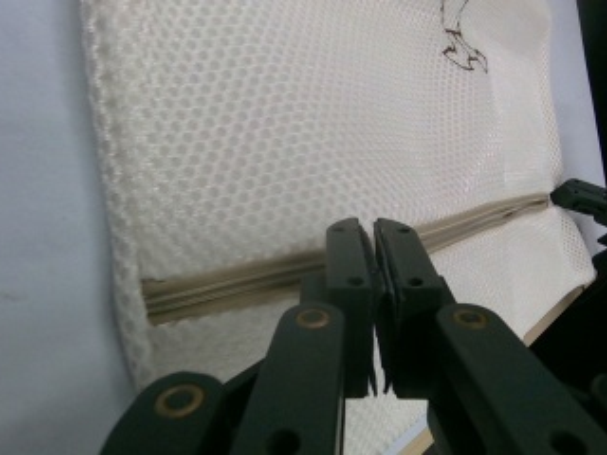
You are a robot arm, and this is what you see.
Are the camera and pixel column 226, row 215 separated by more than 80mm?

yep

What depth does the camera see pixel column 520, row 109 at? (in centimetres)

about 31.3cm

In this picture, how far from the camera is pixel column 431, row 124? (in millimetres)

about 227mm

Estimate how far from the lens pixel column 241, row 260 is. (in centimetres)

about 12.3cm

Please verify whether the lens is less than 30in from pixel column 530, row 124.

yep

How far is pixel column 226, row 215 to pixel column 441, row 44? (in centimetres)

about 18.4cm

